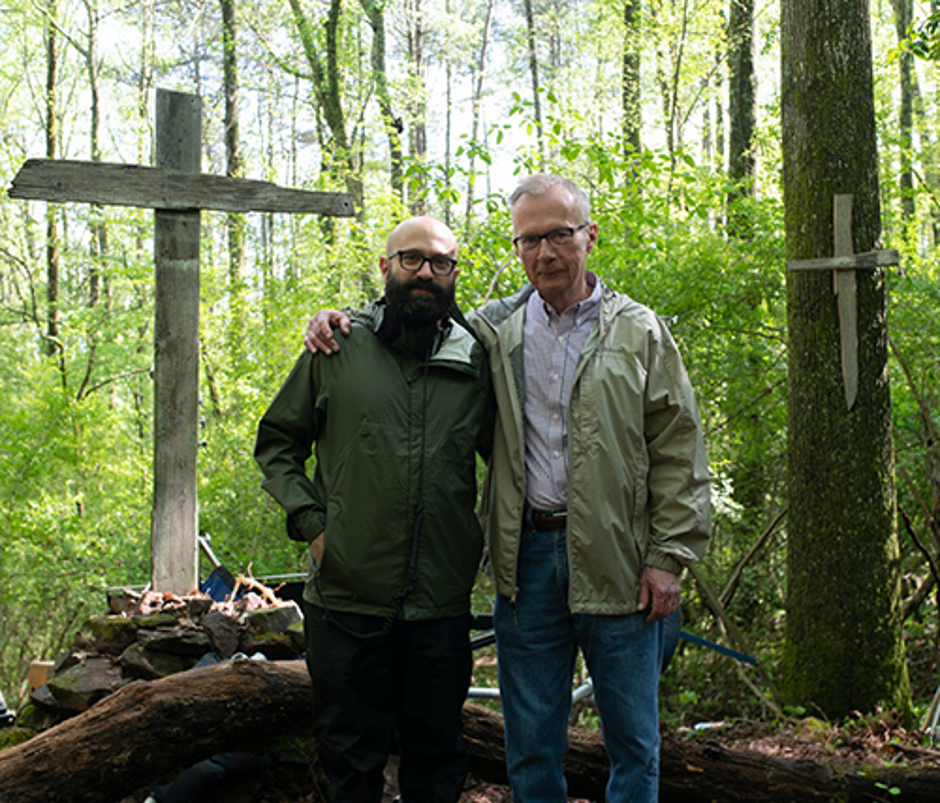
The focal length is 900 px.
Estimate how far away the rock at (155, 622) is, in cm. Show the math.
Opposite edges: (135, 625), (176, 617)
True size ≈ 19.7 cm
Apparent size = √((176 - 135)² + (625 - 617)²) = 42 px
Distance from the camera = focal length × true size / apparent size = 900 × 19.7 / 42 = 422.1 cm
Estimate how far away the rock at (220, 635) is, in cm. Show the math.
Opposite edges: (221, 612), (221, 659)
True size ≈ 21.8 cm
Apparent size = 659 - 612 = 47 px
Distance from the camera = focal length × true size / apparent size = 900 × 21.8 / 47 = 417.4 cm
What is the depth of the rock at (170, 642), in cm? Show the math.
Opposite edges: (138, 641), (211, 644)
True size ≈ 33.6 cm
Apparent size = √((211 - 138)² + (644 - 641)²) = 73 px
Distance from the camera = focal length × true size / apparent size = 900 × 33.6 / 73 = 414.2 cm
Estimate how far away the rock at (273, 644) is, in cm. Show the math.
Opposite edges: (238, 648), (298, 648)
True size ≈ 27.9 cm
Apparent size = 298 - 238 = 60 px
Distance from the camera = focal length × true size / apparent size = 900 × 27.9 / 60 = 418.5 cm
